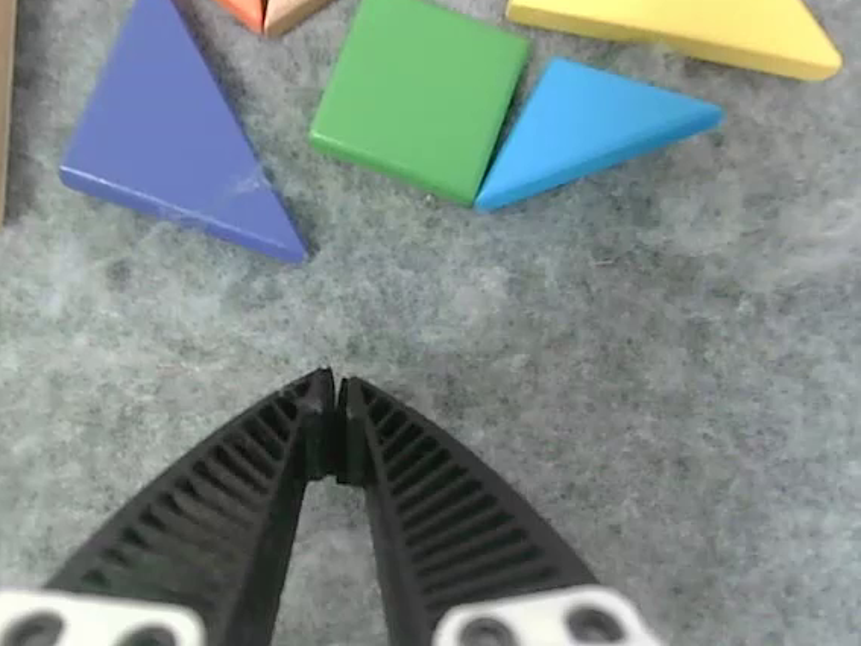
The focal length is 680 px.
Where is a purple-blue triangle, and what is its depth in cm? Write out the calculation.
Location: (178, 137)
Endpoints: (85, 192), (233, 112)
Size in the image = sqrt((233 - 85)^2 + (192 - 112)^2) = 168 px
True size: about 3.2 cm
Distance from the camera = focal length * true size / size in the image = 680 * 3.2 / 168 = 13.0 cm
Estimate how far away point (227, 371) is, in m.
0.132
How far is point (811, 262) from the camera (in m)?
0.138
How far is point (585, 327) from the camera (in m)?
0.135
